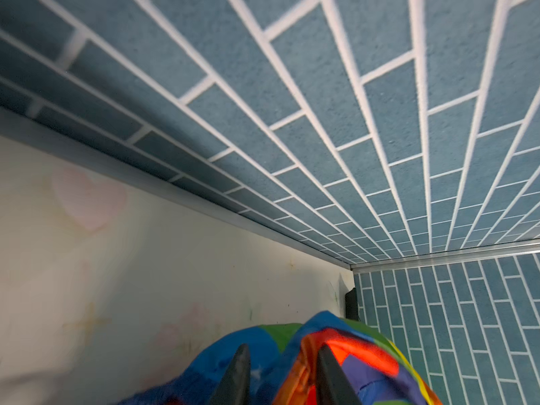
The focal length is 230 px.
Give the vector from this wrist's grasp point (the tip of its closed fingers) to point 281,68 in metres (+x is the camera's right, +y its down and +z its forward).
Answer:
(0.004, -0.142, 0.070)

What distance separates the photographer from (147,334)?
21.0cm

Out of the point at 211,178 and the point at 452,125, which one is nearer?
the point at 452,125

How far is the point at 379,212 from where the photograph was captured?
1.270ft

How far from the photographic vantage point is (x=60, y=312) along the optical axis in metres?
0.168

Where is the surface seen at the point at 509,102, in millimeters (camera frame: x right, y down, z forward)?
(199, -77, 182)

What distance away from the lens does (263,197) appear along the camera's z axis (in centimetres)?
33.0

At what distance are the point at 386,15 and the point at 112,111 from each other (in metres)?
0.204

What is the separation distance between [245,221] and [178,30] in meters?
0.261

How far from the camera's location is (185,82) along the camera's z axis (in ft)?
0.562

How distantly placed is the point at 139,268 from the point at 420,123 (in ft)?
0.950

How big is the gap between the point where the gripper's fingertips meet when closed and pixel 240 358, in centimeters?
1.9

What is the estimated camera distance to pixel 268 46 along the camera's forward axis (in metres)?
0.148

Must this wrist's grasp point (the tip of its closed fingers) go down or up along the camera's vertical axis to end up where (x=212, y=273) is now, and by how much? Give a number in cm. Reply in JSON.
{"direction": "down", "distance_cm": 2.8}

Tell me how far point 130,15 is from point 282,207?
0.871 ft

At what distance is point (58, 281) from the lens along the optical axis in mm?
172

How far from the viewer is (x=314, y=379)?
84mm

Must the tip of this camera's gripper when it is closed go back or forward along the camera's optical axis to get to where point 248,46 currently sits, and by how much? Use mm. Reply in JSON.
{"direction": "forward", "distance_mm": 58}

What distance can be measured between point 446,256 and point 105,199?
0.887m

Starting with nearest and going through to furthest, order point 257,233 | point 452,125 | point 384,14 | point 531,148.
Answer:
point 384,14, point 452,125, point 531,148, point 257,233

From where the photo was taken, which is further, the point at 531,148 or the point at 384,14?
the point at 531,148

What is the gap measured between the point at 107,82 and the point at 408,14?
196 millimetres

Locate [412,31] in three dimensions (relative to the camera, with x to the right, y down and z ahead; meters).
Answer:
(0.086, -0.096, 0.138)

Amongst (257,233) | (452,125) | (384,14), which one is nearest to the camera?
(384,14)

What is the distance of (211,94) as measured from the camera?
0.588 feet

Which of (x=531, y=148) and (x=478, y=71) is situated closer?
(x=478, y=71)

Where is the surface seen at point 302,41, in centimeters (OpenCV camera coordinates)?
(2.0, -9.2, 14.5)
